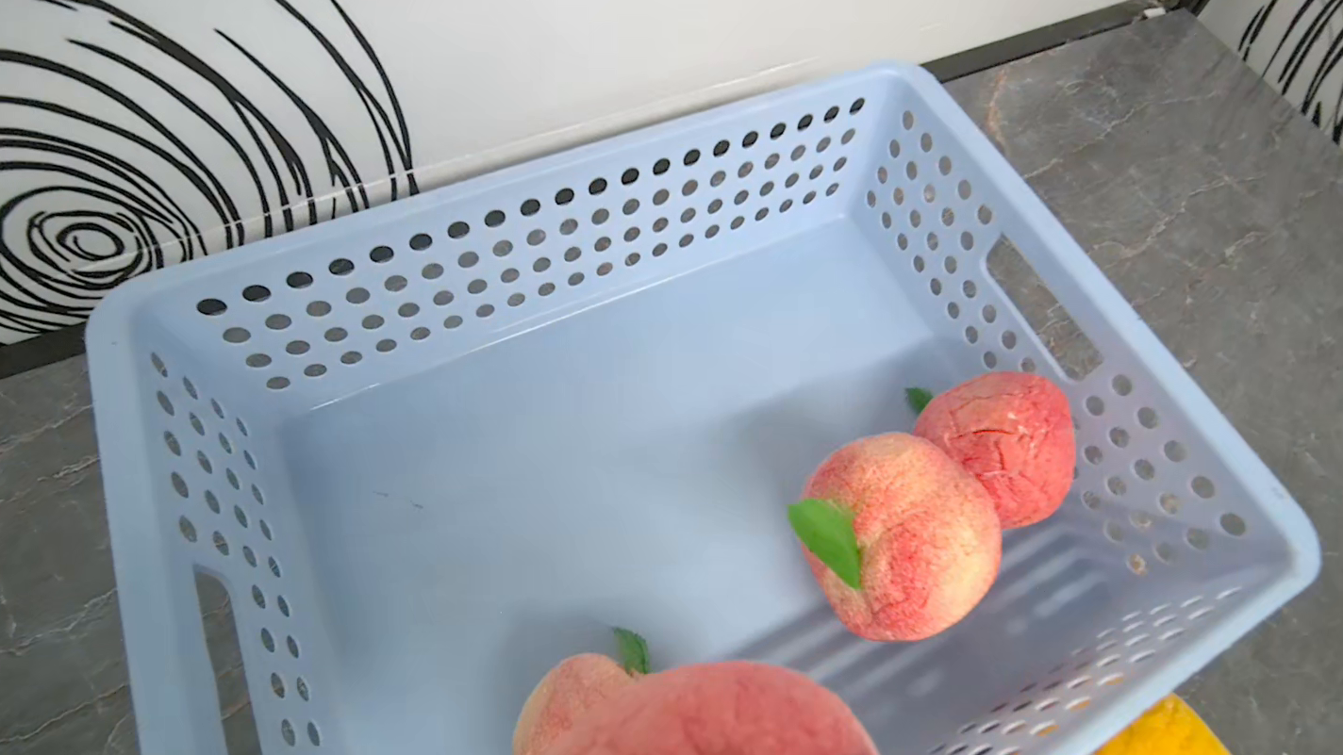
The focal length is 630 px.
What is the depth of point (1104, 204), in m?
0.39
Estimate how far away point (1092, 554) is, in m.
0.29
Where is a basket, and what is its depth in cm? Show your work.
Location: (124, 479)
Endpoints: (127, 662), (1195, 382)
Size in the image = √((1195 - 127)² + (662 - 382)²) = 1104 px
Physical size ≈ 34.9 cm
Depth = focal length × physical size / size in the image = 630 × 34.9 / 1104 = 19.9 cm
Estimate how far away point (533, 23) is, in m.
0.32
